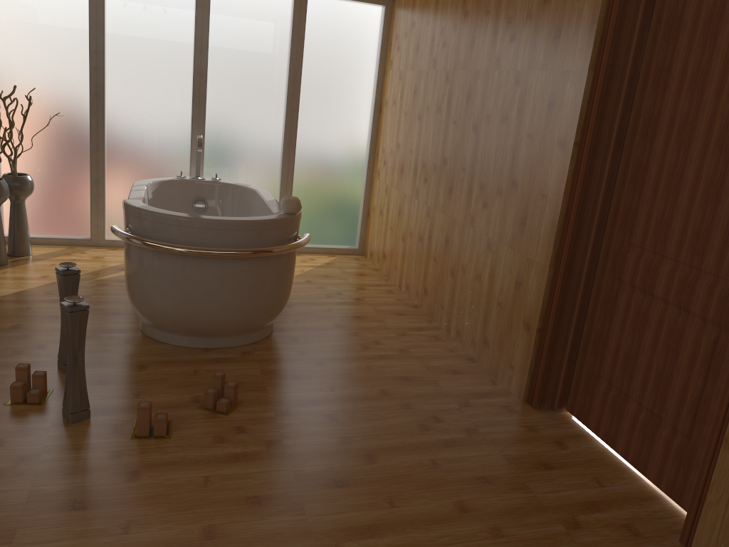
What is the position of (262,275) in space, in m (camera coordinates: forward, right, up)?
(3.01, -0.49, -0.01)

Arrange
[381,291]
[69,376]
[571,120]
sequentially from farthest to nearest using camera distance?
[381,291] > [571,120] > [69,376]

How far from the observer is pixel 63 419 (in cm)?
239

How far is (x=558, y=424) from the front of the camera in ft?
9.13

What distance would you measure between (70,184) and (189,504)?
10.8 feet

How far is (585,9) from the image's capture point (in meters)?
2.57

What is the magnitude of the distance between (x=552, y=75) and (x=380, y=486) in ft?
6.17

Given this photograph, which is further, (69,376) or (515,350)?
(515,350)

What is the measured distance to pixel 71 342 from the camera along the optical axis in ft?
7.51

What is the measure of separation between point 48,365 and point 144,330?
0.53 meters

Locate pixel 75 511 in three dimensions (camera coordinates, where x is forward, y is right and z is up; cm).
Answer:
(191, -87, -72)

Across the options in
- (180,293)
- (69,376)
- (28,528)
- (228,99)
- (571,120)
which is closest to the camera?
(28,528)

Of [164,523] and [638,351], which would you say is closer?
[164,523]

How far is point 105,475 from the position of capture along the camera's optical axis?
2.09 metres

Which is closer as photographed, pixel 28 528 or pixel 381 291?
pixel 28 528

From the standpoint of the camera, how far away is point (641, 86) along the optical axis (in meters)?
2.48

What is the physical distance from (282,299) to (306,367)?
14.9 inches

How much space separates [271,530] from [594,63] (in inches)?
83.7

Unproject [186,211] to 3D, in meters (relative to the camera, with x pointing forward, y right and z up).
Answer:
(4.40, -1.24, 0.43)

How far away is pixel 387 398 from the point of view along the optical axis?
9.33 feet

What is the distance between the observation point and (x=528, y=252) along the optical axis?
293 centimetres

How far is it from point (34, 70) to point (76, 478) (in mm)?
3272

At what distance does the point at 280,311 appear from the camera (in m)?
3.29
